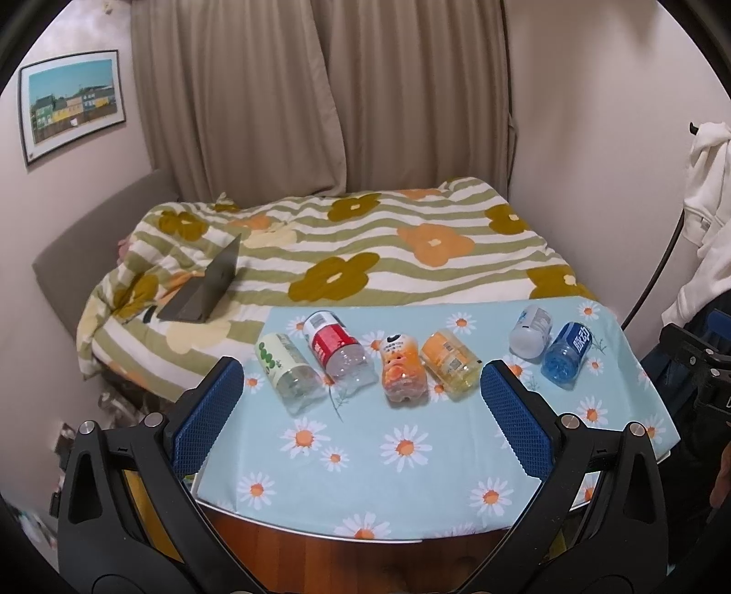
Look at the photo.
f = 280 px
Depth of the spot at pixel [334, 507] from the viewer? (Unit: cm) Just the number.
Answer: 24.6
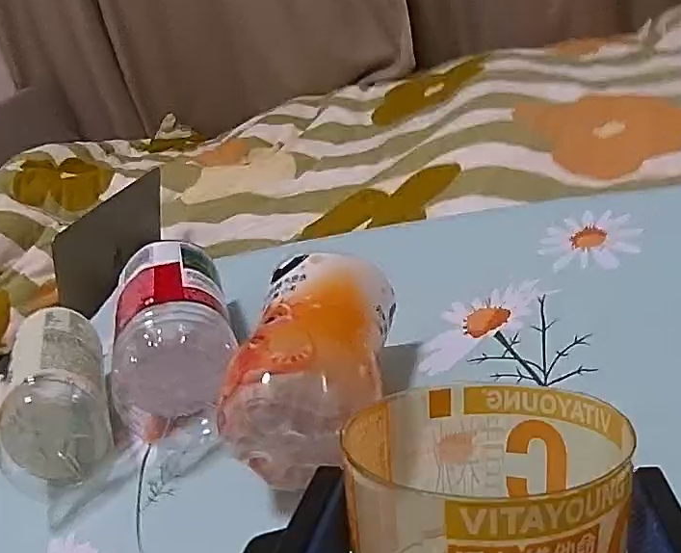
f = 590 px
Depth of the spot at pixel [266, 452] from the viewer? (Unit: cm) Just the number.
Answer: 20.2
